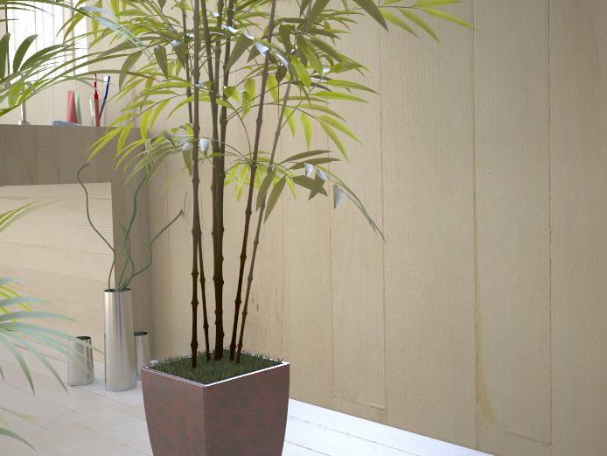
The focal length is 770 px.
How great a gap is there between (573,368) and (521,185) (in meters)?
0.39

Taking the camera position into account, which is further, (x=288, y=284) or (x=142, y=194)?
(x=142, y=194)

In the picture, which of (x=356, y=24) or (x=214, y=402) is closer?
(x=214, y=402)

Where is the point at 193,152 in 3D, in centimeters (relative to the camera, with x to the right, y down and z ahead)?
(-21, -14, 147)

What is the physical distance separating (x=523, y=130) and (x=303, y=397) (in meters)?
0.97

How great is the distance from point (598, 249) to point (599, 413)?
33cm

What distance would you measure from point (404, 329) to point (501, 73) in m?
0.64

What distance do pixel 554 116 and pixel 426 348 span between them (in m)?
0.62

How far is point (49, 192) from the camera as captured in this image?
2.80m

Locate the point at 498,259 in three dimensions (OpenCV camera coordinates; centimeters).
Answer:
(42, 7, 164)

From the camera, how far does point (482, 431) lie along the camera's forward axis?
171 centimetres

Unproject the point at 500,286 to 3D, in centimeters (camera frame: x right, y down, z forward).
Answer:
(42, 13, 164)

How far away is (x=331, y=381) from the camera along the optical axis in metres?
2.04

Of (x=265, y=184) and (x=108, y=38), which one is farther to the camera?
(x=108, y=38)

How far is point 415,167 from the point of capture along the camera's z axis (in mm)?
1785

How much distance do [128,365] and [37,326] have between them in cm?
127

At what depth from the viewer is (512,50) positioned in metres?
1.58

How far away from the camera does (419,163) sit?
1777 mm

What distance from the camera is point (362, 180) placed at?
1.91m

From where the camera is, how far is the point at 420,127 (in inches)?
69.6

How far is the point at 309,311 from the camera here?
208cm

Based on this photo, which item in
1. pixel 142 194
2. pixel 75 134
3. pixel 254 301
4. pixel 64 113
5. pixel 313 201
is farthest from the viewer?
pixel 64 113

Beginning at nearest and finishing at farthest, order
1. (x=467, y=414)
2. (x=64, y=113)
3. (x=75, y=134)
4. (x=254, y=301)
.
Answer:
(x=467, y=414) < (x=254, y=301) < (x=75, y=134) < (x=64, y=113)
